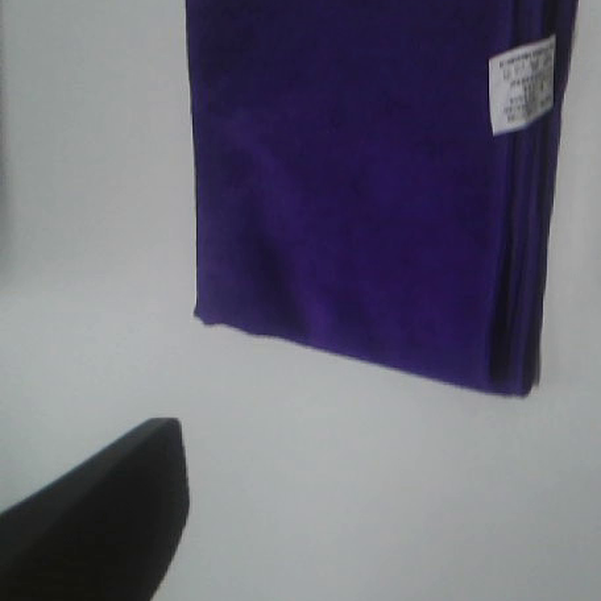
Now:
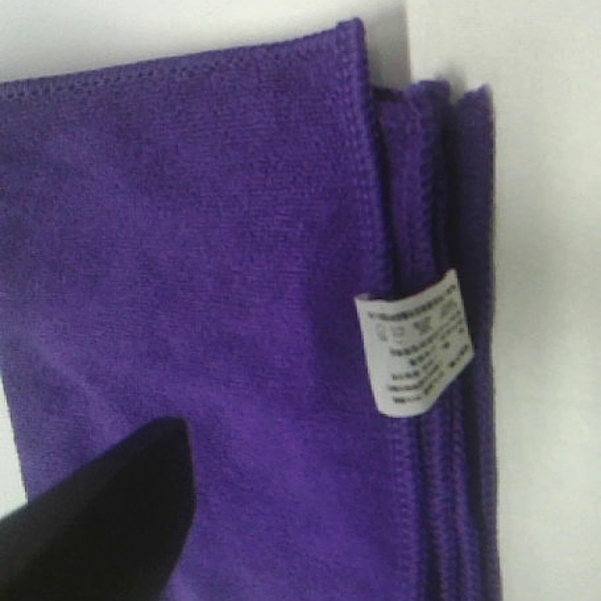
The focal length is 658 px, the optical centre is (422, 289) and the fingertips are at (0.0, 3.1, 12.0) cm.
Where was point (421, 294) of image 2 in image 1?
[536, 43]
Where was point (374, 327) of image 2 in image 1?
[502, 71]
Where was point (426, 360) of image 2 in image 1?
[531, 90]
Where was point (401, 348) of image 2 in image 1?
[520, 78]
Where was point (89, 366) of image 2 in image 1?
[274, 141]
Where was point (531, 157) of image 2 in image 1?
out of view
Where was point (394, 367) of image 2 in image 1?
[512, 93]
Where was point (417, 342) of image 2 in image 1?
[529, 74]
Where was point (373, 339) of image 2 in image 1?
[499, 80]
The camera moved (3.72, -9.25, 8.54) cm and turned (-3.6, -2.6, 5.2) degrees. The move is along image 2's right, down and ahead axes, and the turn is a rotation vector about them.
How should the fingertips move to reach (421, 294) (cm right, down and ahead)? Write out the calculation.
Match in image 1: (536, 43)
Lens distortion: small
Without the rotation = (536, 43) rotated by (3.6, 2.6, -5.2) degrees = (545, -19)
Shift in y = -19 - 294 = -313 px
Pixels from centre = -19 - 289 = -308 px
Depth = (focal length × move down - pixels from centre × move ahead) / shift = (658 × (-9.25) - (-308) × 8.54) / (-313) = (-6086.5 - (-2630.32)) / (-313) = -3456.18 / (-313) = 11.0 cm
Right of the camera = (x - centre x) × depth / focal length = (421 - 422) × 11.0 / 658 = 0.0 cm
Down from the camera = (y - centre y) × depth / focal length = (294 - 289) × 11.0 / 658 = 0.1 cm
From the fingertips = (right, down, depth) - fingertips = (0.0, 0.1, 11.0) - (0.0, 3.1, 12.0) = (0.0, -3.0, -1.0) cm
Between the fingers? no
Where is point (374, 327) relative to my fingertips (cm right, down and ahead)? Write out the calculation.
Match in image 1: (502, 71)
Lens distortion: small
Without the rotation = (502, 71) rotated by (3.6, 2.6, -5.2) degrees = (512, 15)
Shift in y = 15 - 327 = -312 px
Pixels from centre = 15 - 289 = -274 px
Depth = (focal length × move down - pixels from centre × move ahead) / shift = (658 × (-9.25) - (-274) × 8.54) / (-312) = (-6086.5 - (-2339.96)) / (-312) = -3746.54 / (-312) = 12.0 cm
Right of the camera = (x - centre x) × depth / focal length = (374 - 422) × 12.0 / 658 = -0.9 cm
Down from the camera = (y - centre y) × depth / focal length = (327 - 289) × 12.0 / 658 = 0.7 cm
From the fingertips = (right, down, depth) - fingertips = (-0.9, 0.7, 12.0) - (0.0, 3.1, 12.0) = (-0.9, -2.4, 0.0) cm
Between the fingers? no
